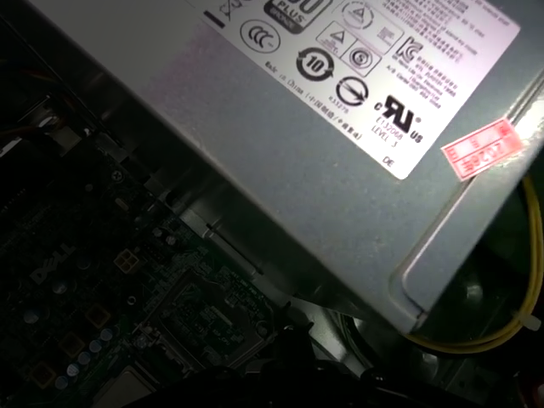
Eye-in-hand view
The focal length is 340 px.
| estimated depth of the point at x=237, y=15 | 6.1 cm |
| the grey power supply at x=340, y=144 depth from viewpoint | 5.8 cm |
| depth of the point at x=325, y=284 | 6.8 cm |
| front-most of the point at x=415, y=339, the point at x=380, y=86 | The point at x=380, y=86 |
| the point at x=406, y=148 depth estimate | 5.9 cm |
